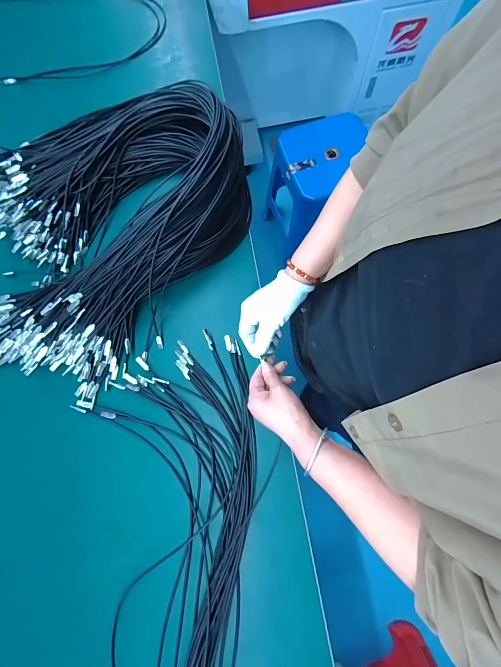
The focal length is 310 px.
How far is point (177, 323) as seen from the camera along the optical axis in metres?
0.561

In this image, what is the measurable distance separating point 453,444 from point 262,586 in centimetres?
46.9

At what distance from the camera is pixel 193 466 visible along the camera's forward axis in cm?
51.6

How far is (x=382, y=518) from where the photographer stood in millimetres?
290

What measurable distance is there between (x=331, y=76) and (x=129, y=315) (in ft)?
4.420

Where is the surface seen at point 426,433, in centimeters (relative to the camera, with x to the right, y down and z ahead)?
(10.6, 5.9, 18.9)

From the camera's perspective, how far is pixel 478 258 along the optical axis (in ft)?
0.511

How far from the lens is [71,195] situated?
1.809 ft

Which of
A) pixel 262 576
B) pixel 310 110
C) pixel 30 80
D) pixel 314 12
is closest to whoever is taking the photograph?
pixel 262 576

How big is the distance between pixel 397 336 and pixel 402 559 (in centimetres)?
20.6

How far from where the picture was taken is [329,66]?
111.5 centimetres

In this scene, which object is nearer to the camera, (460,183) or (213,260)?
(460,183)

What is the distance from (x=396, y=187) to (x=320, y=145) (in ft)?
2.915

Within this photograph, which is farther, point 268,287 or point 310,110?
point 310,110

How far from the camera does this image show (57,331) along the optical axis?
0.511 meters

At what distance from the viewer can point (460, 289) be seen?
163mm

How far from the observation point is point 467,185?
6.19 inches

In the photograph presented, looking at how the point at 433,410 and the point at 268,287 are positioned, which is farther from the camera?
the point at 268,287

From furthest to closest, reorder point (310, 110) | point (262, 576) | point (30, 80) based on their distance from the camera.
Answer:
1. point (310, 110)
2. point (30, 80)
3. point (262, 576)

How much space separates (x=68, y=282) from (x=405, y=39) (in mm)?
1361

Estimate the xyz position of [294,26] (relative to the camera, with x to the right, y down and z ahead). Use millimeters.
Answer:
(141, -986, 881)

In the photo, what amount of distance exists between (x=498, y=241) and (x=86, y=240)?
0.644m

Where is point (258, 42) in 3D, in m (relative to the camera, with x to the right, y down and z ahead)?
(0.027, -0.977, 0.932)
